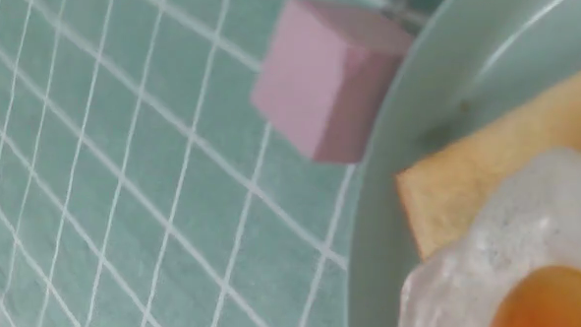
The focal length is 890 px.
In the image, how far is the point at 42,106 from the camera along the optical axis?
18.89 inches

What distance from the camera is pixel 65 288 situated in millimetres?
450

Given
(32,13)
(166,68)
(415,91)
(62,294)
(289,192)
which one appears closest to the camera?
(415,91)

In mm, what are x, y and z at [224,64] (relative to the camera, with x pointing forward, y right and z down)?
(336, -25, -37)

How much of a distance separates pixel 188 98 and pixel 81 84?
0.341 ft

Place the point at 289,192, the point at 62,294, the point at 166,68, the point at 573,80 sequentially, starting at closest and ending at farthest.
1. the point at 573,80
2. the point at 289,192
3. the point at 166,68
4. the point at 62,294

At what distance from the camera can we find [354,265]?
0.245 m

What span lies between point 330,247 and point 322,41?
7.7 cm

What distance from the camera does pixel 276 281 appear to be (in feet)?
1.003

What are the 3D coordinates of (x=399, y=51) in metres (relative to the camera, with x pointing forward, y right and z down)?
(0.235, 0.029, -0.030)

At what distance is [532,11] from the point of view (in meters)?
0.212

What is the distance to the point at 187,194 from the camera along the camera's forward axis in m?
0.356

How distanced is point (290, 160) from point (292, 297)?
0.046 metres

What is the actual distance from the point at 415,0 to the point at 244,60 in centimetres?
8.9

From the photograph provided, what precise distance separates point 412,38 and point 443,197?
5.6cm

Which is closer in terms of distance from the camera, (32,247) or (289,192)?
(289,192)

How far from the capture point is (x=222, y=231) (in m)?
0.335

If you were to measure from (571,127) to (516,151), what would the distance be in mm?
15

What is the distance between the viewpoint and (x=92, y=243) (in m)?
0.427

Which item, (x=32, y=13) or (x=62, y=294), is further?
(x=32, y=13)

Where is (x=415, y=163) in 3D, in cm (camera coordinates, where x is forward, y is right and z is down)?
(23.9, 3.4, 0.0)

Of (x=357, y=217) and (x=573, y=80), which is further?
(x=357, y=217)

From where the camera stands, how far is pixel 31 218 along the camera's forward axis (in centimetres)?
48.9
